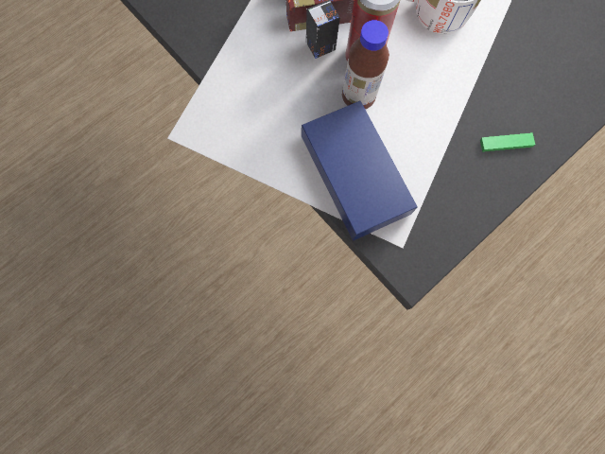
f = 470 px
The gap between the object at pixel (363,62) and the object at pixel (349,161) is 0.4 centimeters.
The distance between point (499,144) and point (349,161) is 21.3 centimeters.
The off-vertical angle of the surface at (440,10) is 2°.
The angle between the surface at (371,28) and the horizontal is 0°.
